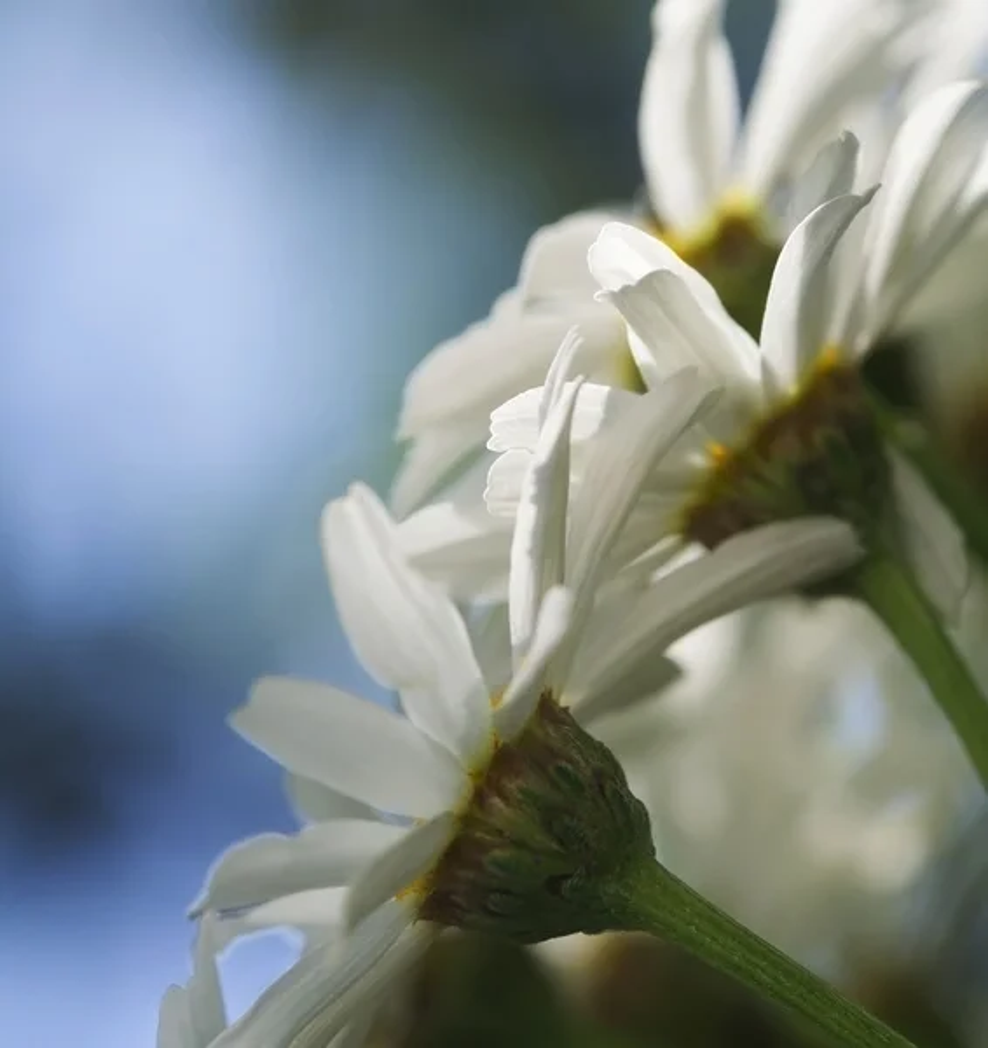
Operator: I want to know how far the white petal near (718, 592) is from the flower head near (480, 739). [mm] Number only.
Robot: 15
Operator: Is the gap between the camera and the flower underside near (540, 837) smaller than 200 millimetres?
Robot: yes
Operator: i need the depth for pixel (973, 282)
[mm] Number only.
Robot: 175
